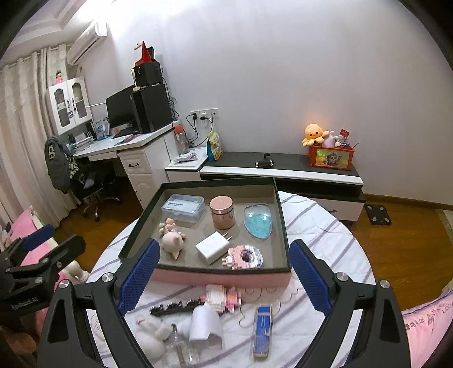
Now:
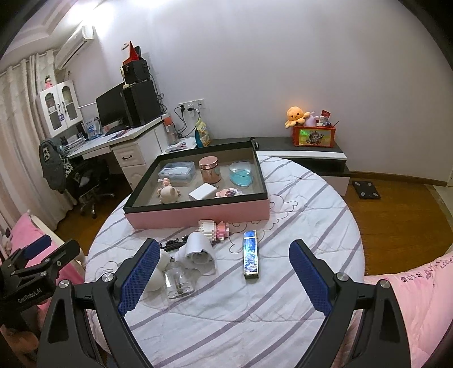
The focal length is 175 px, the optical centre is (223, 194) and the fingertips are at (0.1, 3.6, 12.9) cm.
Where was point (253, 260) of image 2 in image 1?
[265, 341]
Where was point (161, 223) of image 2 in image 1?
[162, 279]
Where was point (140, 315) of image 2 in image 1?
out of view
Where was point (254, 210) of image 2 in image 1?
[272, 281]
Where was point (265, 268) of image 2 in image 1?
[275, 347]
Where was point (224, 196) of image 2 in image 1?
[238, 258]
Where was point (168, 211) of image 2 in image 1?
[171, 272]
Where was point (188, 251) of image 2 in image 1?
[192, 333]
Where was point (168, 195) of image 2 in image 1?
[172, 245]
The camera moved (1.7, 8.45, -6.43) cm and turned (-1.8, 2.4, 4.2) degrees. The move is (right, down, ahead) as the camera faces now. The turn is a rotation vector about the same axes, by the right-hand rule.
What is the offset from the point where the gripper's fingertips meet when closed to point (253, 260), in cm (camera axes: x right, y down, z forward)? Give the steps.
Same point in image 1: (265, 341)
Lens distortion: too large to triangulate
Depth by eye ≈ 23.0 cm
Right of the camera ≈ 4.3 cm
Down from the camera ≈ 9.3 cm
From the fingertips = (right, down, depth) − fingertips = (4.3, 9.3, 23.0) − (0.1, 3.6, 12.9) = (4.2, 5.7, 10.1) cm
Between the fingers? no
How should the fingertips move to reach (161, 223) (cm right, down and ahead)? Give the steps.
Same point in image 1: (162, 279)
Lens distortion: too large to triangulate
Depth by eye ≈ 32.1 cm
Right of the camera ≈ -11.9 cm
Down from the camera ≈ 5.7 cm
From the fingertips = (right, down, depth) − fingertips = (-11.9, 5.7, 32.1) − (0.1, 3.6, 12.9) = (-12.0, 2.1, 19.2) cm
Between the fingers? no
